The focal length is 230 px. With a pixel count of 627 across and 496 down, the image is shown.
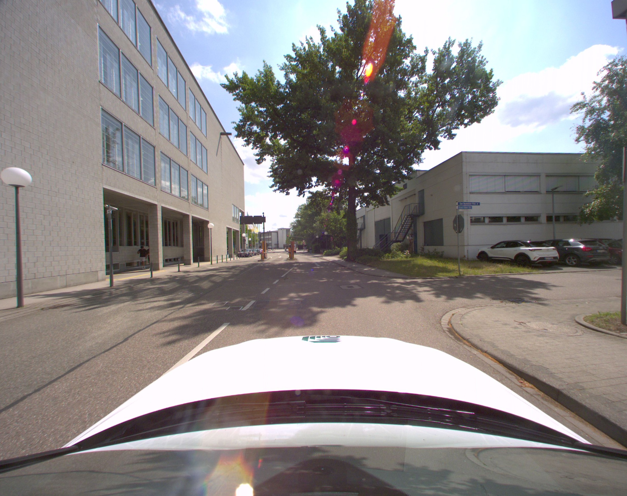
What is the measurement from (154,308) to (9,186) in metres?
7.64

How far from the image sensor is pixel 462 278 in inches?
384

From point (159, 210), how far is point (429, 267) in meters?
18.7

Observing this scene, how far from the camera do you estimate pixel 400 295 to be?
277 inches

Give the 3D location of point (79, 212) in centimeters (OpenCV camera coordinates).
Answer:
(-1085, -154, 1070)

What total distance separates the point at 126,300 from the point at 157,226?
37.7ft

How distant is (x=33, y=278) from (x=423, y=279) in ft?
49.5

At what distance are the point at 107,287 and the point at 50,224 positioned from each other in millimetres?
3207

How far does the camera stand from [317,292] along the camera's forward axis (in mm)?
7610

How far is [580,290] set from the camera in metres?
6.99

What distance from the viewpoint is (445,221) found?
19096 millimetres

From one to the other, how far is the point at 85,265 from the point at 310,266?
12090 millimetres

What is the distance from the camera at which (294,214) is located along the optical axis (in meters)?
77.2

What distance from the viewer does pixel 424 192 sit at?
859 inches

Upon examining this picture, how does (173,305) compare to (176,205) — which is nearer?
(173,305)

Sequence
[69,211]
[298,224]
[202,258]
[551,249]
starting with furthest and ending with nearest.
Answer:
[298,224] → [202,258] → [551,249] → [69,211]

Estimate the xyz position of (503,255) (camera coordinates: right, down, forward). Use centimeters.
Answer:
(1115, 53, 1409)

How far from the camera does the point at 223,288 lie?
28.9 ft

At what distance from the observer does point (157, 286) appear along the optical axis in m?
9.97

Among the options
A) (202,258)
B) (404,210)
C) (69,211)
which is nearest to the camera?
(69,211)

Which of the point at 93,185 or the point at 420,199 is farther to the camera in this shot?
the point at 420,199

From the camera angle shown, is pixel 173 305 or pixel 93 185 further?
pixel 93 185

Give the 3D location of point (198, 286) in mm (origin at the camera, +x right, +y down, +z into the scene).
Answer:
(-4710, 1571, 9278)
